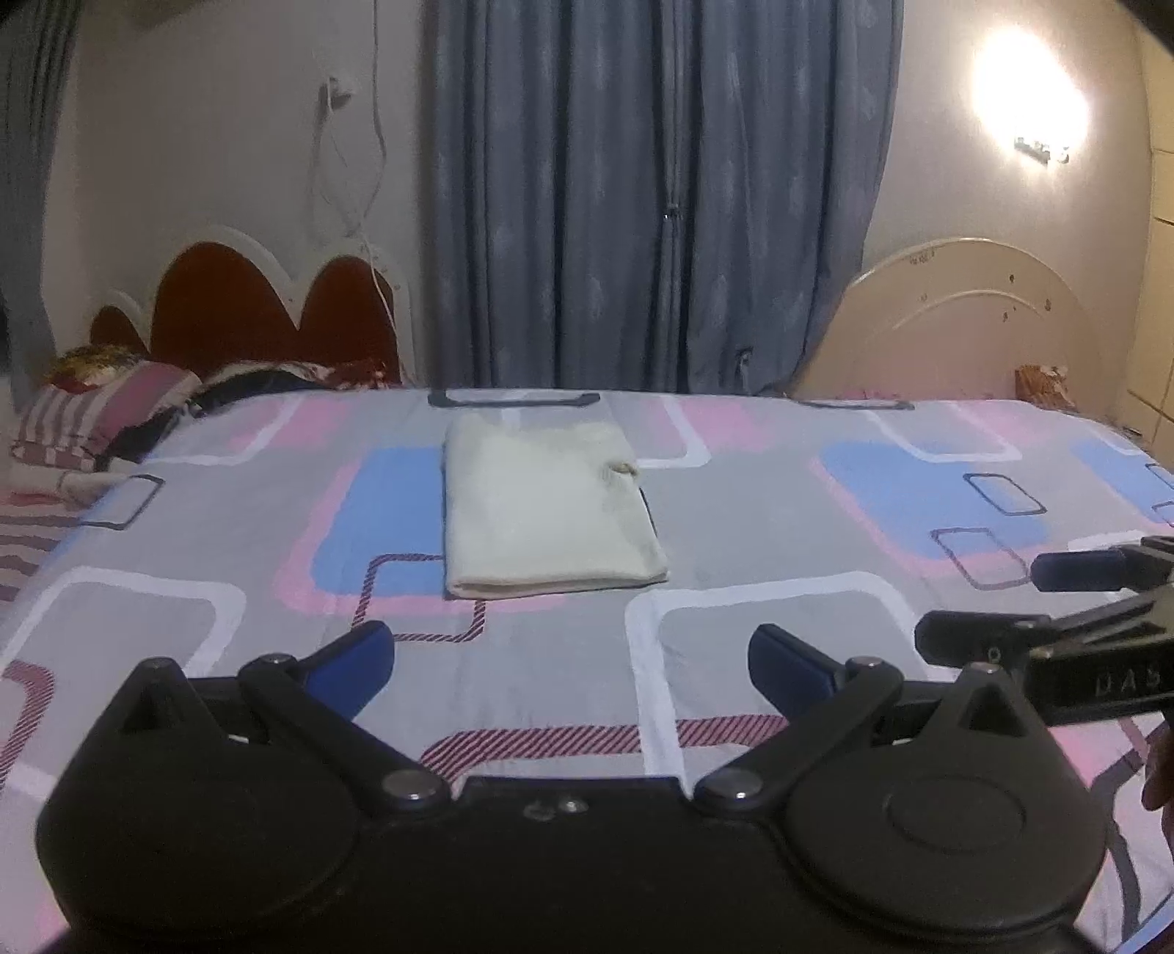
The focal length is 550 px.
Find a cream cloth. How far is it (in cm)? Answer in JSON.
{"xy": [547, 505], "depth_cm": 49.9}
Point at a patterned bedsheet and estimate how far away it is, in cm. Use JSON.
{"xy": [771, 514], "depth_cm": 53.0}
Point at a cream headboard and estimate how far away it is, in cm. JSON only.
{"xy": [954, 323], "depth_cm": 153.6}
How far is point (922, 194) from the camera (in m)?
1.332
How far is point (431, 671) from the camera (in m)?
0.357
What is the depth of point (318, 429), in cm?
67.1
